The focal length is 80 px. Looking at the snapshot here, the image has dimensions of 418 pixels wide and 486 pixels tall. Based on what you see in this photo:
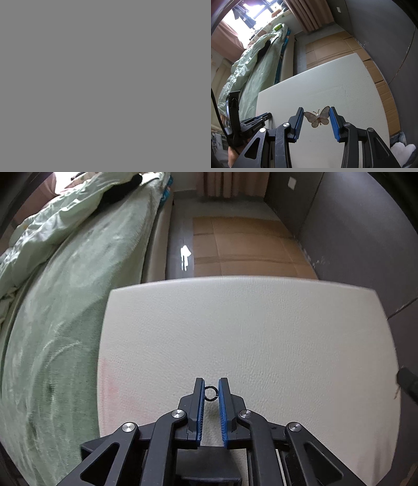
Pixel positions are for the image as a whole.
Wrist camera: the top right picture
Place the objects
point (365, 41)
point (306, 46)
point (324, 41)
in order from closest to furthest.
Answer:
point (365, 41), point (324, 41), point (306, 46)

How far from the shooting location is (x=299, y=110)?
105mm

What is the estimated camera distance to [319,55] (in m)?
0.919

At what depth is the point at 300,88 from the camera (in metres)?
0.228

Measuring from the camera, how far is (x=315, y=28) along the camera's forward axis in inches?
46.97

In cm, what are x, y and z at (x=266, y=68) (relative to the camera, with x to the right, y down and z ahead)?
(-30.9, -10.3, 45.7)

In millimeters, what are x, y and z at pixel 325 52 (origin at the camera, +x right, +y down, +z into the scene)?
(121, -368, 904)

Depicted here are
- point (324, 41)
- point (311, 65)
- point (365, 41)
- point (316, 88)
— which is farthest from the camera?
point (324, 41)

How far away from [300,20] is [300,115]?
146.1cm

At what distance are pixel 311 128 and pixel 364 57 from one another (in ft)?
2.558

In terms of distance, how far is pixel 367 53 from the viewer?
660 millimetres

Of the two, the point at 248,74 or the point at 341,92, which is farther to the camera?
the point at 248,74

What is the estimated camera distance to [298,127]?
0.079m

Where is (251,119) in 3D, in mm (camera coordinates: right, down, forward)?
(-204, 108, 183)

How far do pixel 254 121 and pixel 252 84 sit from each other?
39.0cm

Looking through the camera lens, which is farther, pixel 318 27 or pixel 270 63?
pixel 318 27

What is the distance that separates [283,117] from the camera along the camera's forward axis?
208mm

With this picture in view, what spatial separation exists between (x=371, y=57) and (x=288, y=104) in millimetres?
806

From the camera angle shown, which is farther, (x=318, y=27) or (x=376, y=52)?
(x=318, y=27)

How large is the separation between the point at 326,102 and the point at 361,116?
8.5cm

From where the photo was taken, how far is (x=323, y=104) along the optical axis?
0.586 ft

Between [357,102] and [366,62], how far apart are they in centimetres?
66.1

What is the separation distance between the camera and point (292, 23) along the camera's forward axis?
1154mm
